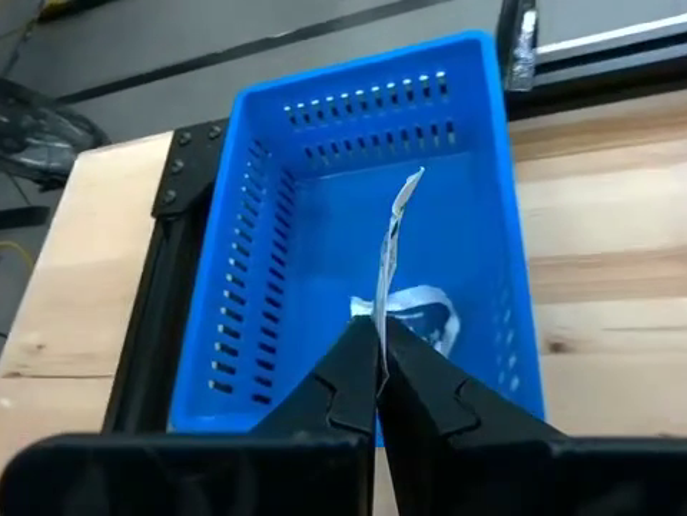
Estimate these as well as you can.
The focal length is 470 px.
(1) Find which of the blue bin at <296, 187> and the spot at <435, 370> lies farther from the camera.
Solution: The blue bin at <296, 187> is more distant.
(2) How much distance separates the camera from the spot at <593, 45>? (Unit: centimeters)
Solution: Looks like 22.2 cm.
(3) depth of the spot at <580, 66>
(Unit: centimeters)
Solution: 21.7 cm or so.
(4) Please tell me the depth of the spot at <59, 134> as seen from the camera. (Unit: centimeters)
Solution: Maybe 146.0 cm.
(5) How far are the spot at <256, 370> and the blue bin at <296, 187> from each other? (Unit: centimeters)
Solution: They're about 10.1 cm apart.
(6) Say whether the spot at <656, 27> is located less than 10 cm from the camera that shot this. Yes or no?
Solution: No.
